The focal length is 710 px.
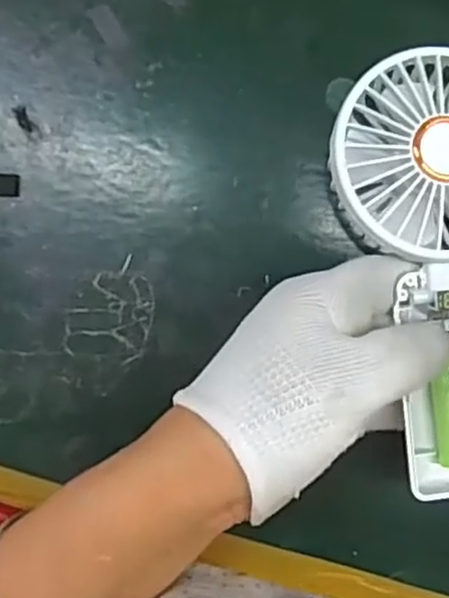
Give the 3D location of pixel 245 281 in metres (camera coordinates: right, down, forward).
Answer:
(0.011, -0.009, 0.338)

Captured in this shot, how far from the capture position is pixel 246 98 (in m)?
0.33

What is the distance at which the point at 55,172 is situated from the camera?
347 mm

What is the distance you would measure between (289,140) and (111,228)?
0.308 feet

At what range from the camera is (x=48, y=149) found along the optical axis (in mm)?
347

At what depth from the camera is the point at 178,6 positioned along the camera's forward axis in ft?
1.10

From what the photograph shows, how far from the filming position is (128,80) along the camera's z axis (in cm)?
34.0

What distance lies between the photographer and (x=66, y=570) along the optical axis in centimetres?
28.1

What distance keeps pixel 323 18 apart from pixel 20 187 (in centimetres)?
16.4

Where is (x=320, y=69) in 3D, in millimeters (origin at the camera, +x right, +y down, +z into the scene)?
(46, -110, 330)

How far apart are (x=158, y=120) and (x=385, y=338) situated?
0.15 metres

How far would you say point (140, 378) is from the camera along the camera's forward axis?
34.5 cm

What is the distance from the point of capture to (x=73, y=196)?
1.140ft

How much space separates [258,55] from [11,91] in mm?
118

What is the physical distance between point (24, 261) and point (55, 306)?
26 mm

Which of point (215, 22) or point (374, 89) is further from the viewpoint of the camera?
point (215, 22)

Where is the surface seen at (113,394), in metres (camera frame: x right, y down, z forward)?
(-0.050, 0.043, 0.347)

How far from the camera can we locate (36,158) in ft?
1.14

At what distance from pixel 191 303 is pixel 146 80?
107mm
